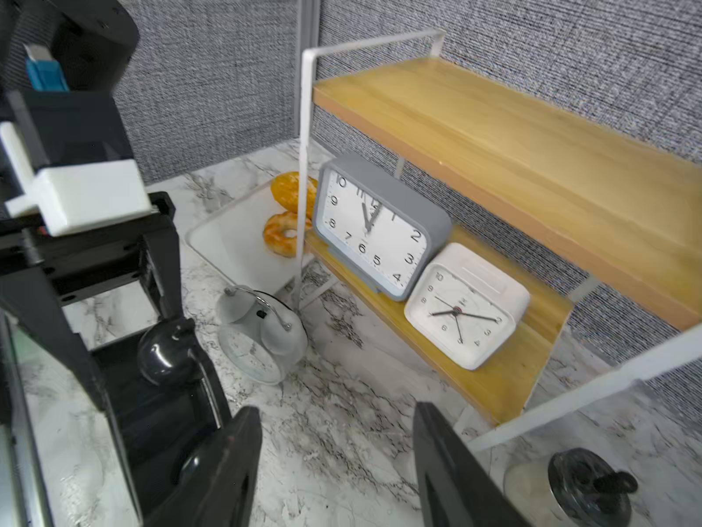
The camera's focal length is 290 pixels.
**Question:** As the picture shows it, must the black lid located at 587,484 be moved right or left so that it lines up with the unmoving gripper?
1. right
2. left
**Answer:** 2. left

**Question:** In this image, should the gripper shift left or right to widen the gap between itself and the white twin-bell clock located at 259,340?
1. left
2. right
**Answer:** 2. right

